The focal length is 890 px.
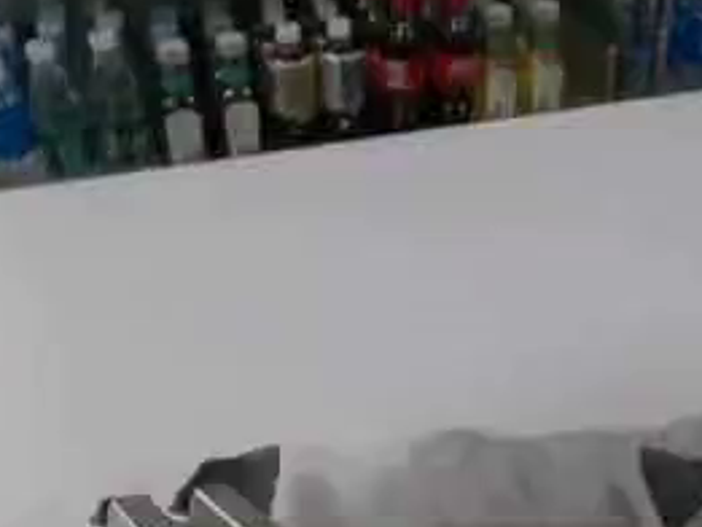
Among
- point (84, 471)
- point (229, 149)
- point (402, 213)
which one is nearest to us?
point (84, 471)

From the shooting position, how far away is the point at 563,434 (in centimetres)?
24.1

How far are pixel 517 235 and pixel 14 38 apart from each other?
1.018 m

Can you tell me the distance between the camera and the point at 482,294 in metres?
0.296

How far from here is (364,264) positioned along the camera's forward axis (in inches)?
12.32

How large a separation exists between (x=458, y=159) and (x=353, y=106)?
2.769 ft

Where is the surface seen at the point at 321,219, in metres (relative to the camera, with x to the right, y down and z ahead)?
(-0.011, -0.017, 0.340)

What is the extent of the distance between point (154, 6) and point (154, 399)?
108.8cm

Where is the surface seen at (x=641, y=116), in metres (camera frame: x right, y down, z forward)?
(0.135, -0.068, 0.402)

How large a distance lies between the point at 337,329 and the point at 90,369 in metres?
0.076

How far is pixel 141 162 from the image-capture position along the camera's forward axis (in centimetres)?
118.2

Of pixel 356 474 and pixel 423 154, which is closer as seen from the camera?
pixel 356 474

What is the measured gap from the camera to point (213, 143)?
121.0 cm

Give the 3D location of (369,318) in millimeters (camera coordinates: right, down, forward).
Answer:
(7, 18, 288)

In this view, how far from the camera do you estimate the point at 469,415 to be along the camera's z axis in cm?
24.9

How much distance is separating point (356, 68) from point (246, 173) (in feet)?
2.723

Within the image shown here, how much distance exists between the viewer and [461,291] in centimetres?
29.7

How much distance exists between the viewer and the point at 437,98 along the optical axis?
48.28 inches

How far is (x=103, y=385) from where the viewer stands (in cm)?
26.8

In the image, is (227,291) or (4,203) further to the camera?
(4,203)

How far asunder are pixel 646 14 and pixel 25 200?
968 mm

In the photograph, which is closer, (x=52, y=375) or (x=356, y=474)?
(x=356, y=474)

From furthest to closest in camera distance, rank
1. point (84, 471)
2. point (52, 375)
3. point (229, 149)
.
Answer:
1. point (229, 149)
2. point (52, 375)
3. point (84, 471)
